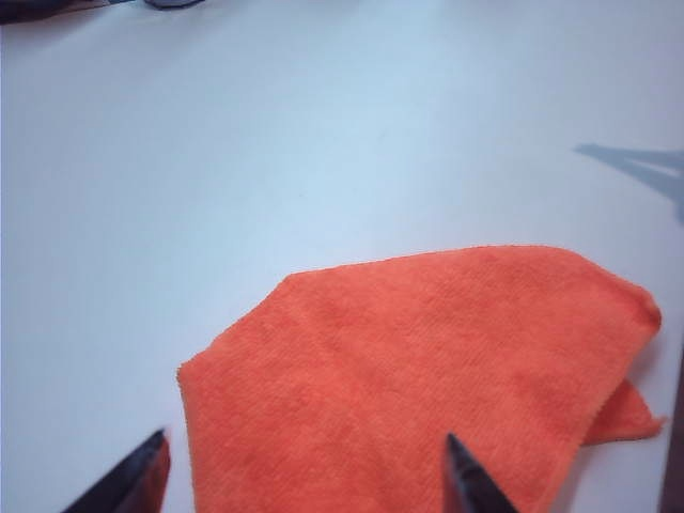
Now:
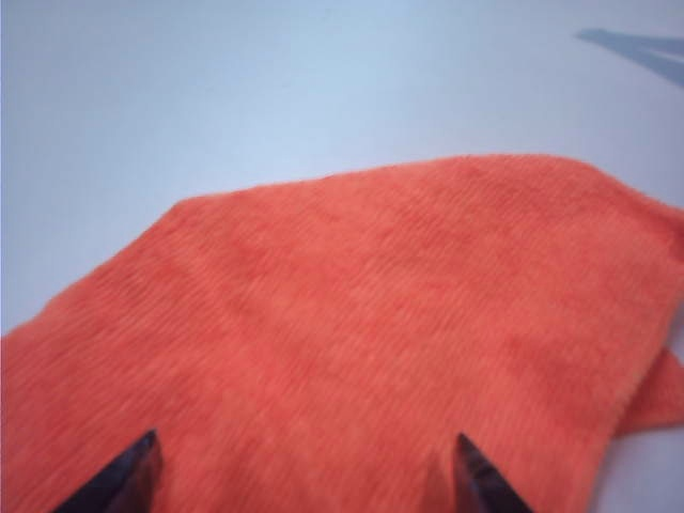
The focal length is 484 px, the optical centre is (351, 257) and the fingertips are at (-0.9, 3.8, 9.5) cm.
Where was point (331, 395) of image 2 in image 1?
[395, 402]
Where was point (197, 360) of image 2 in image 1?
[307, 378]
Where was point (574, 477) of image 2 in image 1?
[557, 462]
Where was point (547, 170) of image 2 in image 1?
[545, 257]
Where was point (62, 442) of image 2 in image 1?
[233, 422]
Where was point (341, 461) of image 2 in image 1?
[403, 440]
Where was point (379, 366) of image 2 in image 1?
[427, 385]
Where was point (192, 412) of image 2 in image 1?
[306, 410]
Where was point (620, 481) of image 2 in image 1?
[594, 473]
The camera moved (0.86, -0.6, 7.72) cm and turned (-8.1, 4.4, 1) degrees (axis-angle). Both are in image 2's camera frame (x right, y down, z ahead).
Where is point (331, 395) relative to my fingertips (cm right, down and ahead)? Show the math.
In image 1: (395, 402)
Lens distortion: small
Corrected for the turn = (395, 402) rotated by (8.1, -4.4, -1) degrees = (359, 329)
Parallax in y = 329 - 395 = -66 px
Pixels from centre = 329 - 257 = 72 px
Depth = (focal length * move down - pixels from centre * move ahead) / parallax = (484 * (-0.6) - 72 * 7.72) / (-66) = (-290.4 - 555.84) / (-66) = -846.24 / (-66) = 12.8 cm
Right of the camera = (x - centre x) * depth / focal length = (331 - 351) * 12.8 / 484 = -0.5 cm
Down from the camera = (y - centre y) * depth / focal length = (395 - 257) * 12.8 / 484 = 3.6 cm
From the fingertips = (right, down, depth) - fingertips = (-0.5, 3.6, 12.8) - (-0.9, 3.8, 9.5) = (0.4, -0.2, 3.3) cm
Between the fingers? no
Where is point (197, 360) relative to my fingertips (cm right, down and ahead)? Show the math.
In image 1: (307, 378)
Lens distortion: small
Corrected for the turn = (307, 378) rotated by (8.1, -4.4, -1) degrees = (272, 309)
Parallax in x = 272 - 197 = 75 px
Pixels from centre = 272 - 351 = -79 px
Depth = (focal length * move right - pixels from centre * move ahead) / parallax = (484 * 0.86 - (-79) * 7.72) / 75 = (416.24 - (-609.88)) / 75 = 1026.12 / 75 = 13.7 cm
Right of the camera = (x - centre x) * depth / focal length = (197 - 351) * 13.7 / 484 = -4.4 cm
Down from the camera = (y - centre y) * depth / focal length = (360 - 257) * 13.7 / 484 = 2.9 cm
From the fingertips = (right, down, depth) - fingertips = (-4.4, 2.9, 13.7) - (-0.9, 3.8, 9.5) = (-3.5, -0.9, 4.2) cm
Between the fingers? no
